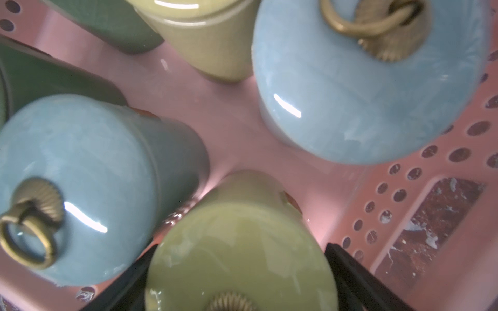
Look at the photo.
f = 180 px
From the camera's perspective, does the pink basket @ (422, 237) sit right or left of the hand?

right

If the robot picked up the pink basket @ (422, 237), which horizontal direction would it need to carry it to reach the tea canister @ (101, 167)?

left

depth relative to the camera, the tea canister vs the pink basket @ (422, 237): farther or closer?

closer

Up or down in the image: which way must the pink basket @ (422, 237) move to reach the tea canister?

up

